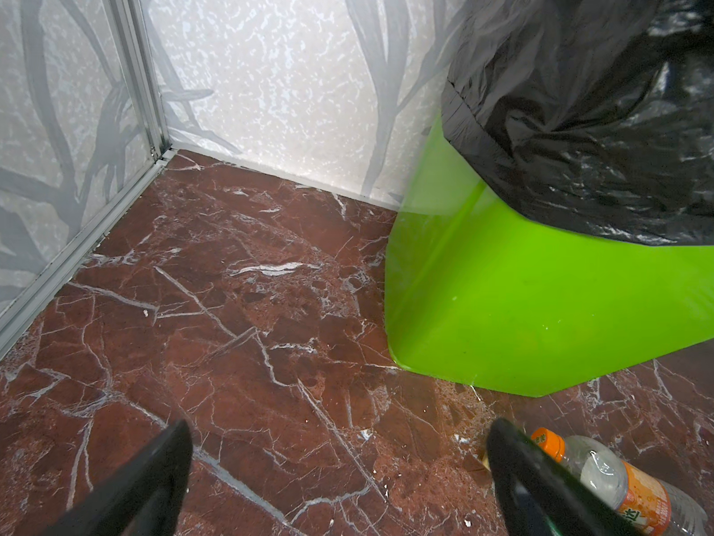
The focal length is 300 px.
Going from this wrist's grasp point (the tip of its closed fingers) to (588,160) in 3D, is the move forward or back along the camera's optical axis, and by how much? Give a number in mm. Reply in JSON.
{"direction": "forward", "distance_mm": 60}

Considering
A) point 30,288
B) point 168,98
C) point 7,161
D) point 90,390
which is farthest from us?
point 168,98

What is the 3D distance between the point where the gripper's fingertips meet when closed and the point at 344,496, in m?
0.25

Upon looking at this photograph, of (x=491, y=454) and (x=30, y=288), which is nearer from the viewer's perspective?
(x=491, y=454)

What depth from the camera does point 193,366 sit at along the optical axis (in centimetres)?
31.7

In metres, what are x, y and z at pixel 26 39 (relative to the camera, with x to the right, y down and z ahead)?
(-0.350, -0.227, 0.297)

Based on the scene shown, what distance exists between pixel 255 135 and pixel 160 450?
21.00 inches

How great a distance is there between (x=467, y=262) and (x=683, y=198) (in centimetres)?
11.6

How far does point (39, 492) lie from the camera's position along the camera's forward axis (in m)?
0.23

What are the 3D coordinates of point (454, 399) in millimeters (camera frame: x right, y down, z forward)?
(119, 151, 379)

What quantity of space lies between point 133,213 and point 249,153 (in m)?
0.22

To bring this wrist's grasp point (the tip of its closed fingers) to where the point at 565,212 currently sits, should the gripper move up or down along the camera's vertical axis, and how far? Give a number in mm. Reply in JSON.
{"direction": "up", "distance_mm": 79}

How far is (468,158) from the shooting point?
221 millimetres

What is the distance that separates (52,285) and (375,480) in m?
0.41

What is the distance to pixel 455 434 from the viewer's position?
35.4cm

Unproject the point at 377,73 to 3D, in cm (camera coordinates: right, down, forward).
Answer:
(2.9, -26.5, 44.0)

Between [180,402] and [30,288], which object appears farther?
[30,288]

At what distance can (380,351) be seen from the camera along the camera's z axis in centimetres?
38.9

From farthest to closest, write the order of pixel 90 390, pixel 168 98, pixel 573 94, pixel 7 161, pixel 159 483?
1. pixel 168 98
2. pixel 7 161
3. pixel 90 390
4. pixel 573 94
5. pixel 159 483

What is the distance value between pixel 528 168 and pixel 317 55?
37.5 centimetres

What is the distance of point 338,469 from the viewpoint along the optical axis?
0.988ft

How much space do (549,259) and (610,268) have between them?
4.1 centimetres

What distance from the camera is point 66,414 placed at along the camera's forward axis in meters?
0.26

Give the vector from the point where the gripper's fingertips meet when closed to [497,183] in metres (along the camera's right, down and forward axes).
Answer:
(0.096, -0.101, 0.104)

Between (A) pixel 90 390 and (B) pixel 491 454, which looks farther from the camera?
(A) pixel 90 390

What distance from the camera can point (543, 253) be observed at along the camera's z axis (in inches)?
8.17

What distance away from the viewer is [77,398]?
27.3cm
